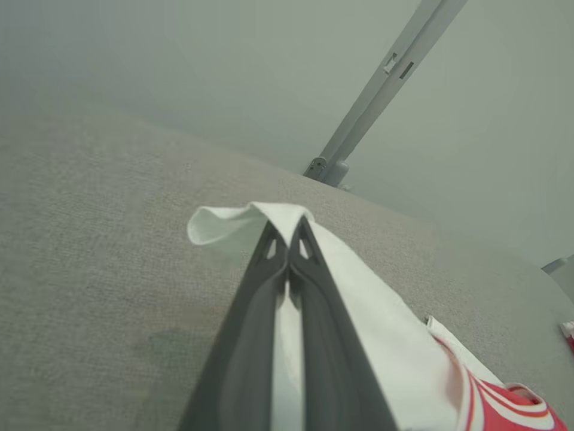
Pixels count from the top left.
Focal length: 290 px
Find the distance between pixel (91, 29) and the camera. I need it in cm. About 48.3 centimetres
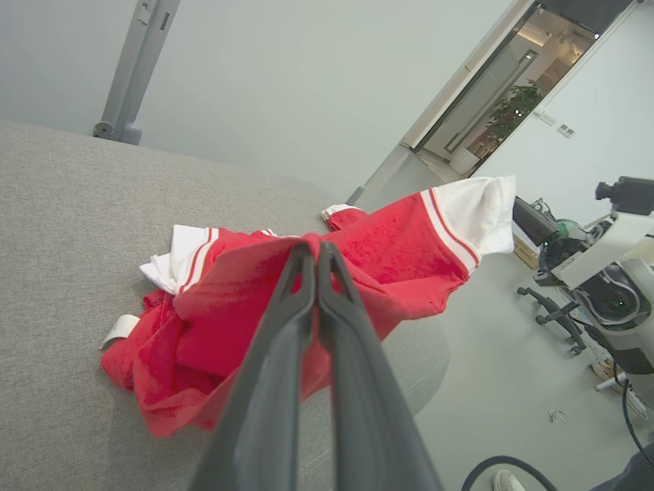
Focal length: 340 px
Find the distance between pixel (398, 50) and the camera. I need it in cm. About 101.1 centimetres
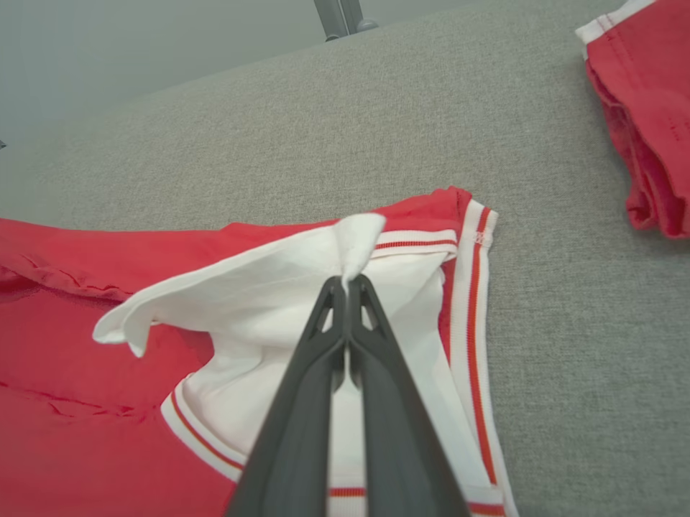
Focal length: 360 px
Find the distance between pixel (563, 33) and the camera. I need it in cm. About 25.5 centimetres
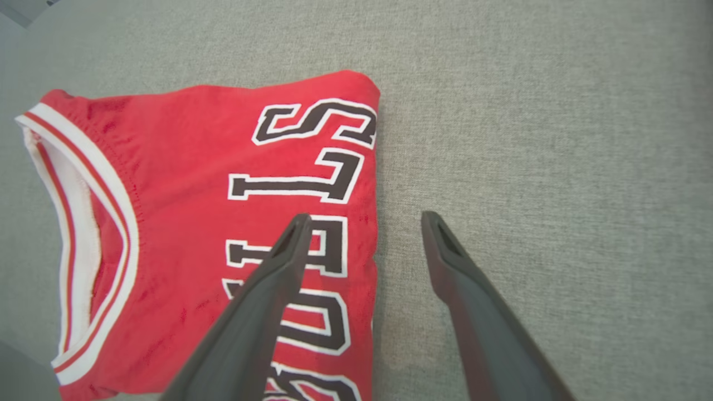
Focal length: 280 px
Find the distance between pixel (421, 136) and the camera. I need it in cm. About 15.5 centimetres
